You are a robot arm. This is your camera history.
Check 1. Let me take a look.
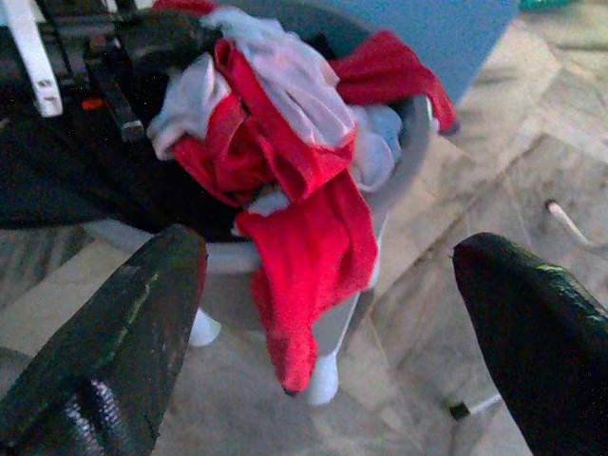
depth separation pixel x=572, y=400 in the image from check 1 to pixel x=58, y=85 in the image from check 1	16.1 cm.
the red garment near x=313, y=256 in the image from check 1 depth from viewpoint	24.3 cm.
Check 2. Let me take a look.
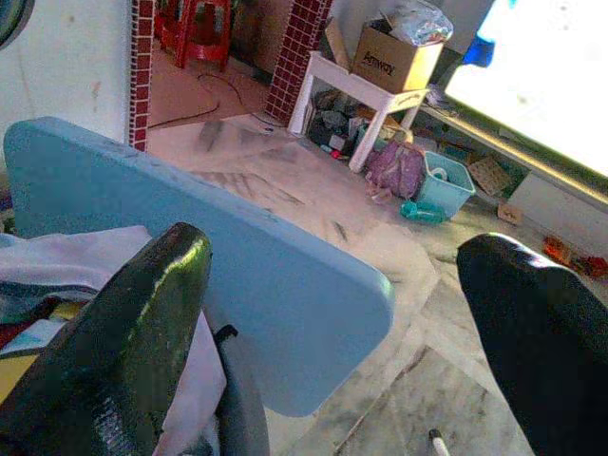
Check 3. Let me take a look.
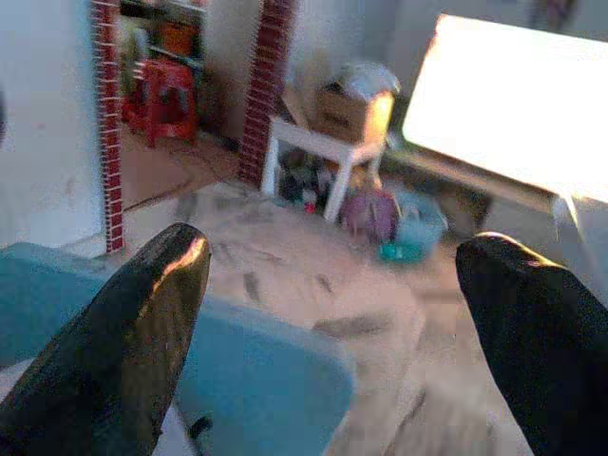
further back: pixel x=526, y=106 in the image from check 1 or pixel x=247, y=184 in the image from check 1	Pixel x=526, y=106 in the image from check 1.
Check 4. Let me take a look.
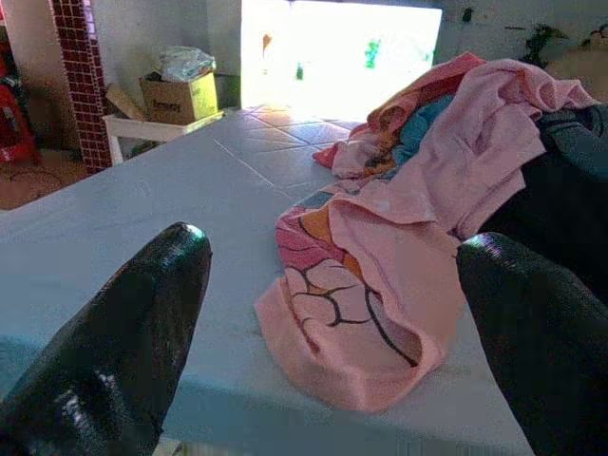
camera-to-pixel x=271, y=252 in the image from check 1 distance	23.5 cm.
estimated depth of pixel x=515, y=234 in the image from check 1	92.3 cm.
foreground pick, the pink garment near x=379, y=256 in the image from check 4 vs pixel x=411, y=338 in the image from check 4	Pixel x=411, y=338 in the image from check 4.
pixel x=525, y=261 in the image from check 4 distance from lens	7.8 cm.
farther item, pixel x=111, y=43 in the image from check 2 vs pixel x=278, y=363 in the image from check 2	Pixel x=111, y=43 in the image from check 2.
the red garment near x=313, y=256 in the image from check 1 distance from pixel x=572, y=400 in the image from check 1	18.4 cm.
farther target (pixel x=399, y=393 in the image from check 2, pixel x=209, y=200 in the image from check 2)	Pixel x=399, y=393 in the image from check 2.
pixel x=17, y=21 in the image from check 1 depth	18.9 cm.
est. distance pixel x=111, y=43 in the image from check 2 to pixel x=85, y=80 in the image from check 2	12.6 cm.
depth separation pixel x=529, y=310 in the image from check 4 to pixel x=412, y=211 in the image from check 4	21.8 cm.
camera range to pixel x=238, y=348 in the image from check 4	18.6 cm.
